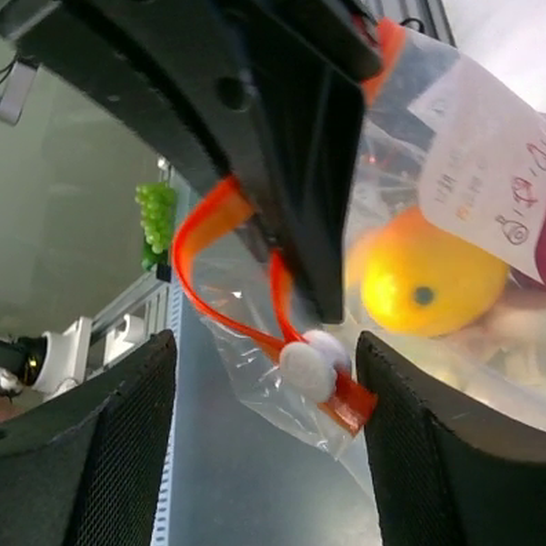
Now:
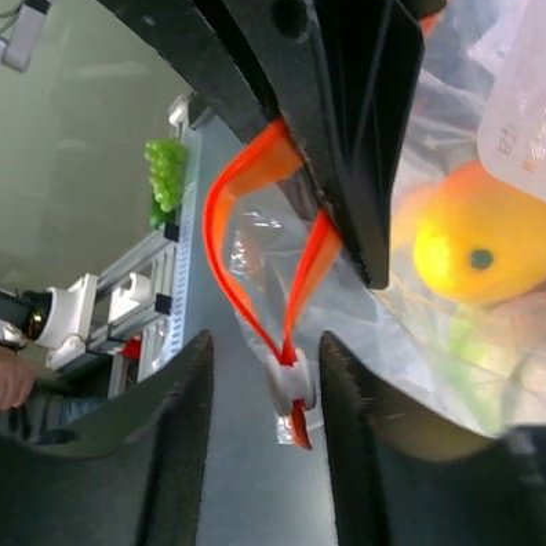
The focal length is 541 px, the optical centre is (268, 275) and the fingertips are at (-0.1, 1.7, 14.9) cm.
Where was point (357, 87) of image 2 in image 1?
[305, 142]
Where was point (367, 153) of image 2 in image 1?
[317, 199]
